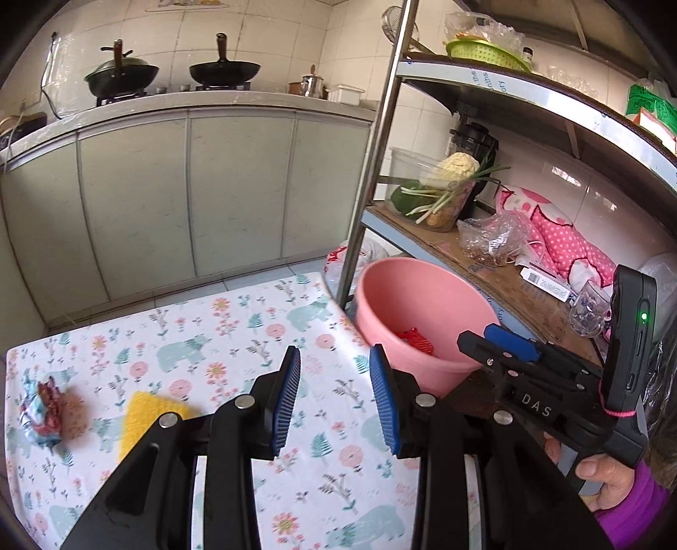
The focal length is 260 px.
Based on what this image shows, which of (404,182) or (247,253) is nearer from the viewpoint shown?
(404,182)

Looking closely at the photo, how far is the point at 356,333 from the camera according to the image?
31.7cm

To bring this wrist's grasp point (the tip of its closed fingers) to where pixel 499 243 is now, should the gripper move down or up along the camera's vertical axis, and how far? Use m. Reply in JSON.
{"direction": "up", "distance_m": 0.120}

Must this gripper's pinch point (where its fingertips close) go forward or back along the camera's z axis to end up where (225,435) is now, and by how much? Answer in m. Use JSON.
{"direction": "back", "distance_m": 0.071}

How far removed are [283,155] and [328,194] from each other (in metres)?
0.304

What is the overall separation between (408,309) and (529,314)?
233 mm

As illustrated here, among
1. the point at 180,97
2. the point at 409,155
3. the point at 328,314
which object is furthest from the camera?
the point at 180,97

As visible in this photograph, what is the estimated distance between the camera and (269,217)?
102.5 centimetres

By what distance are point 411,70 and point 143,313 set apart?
26.06 inches

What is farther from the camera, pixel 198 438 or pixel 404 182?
pixel 404 182

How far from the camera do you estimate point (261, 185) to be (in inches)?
36.01

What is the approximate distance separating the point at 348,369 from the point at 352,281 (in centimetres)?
55.7

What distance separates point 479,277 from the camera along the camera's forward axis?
1.429ft

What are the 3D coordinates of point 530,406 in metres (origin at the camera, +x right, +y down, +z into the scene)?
(0.107, 0.065, 0.104)

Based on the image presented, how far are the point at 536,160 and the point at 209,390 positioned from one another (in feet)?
3.017

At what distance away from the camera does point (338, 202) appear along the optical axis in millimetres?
1189

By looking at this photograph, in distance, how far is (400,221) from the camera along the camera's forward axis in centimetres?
57.5

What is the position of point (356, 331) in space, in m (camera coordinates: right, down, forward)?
(0.022, 0.054, 0.320)

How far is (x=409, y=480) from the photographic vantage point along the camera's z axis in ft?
0.604

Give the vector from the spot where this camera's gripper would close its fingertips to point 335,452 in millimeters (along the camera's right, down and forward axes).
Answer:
(-2, 114, 72)

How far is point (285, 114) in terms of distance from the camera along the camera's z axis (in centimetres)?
78.5

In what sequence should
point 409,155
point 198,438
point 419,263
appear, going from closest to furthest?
point 198,438 < point 419,263 < point 409,155

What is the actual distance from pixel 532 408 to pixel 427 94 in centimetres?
75.1

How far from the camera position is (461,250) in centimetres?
51.1

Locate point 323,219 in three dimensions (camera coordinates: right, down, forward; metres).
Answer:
(-0.068, -0.322, 1.202)

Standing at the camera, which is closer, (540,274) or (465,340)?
(465,340)

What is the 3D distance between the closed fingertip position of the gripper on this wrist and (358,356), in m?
0.168
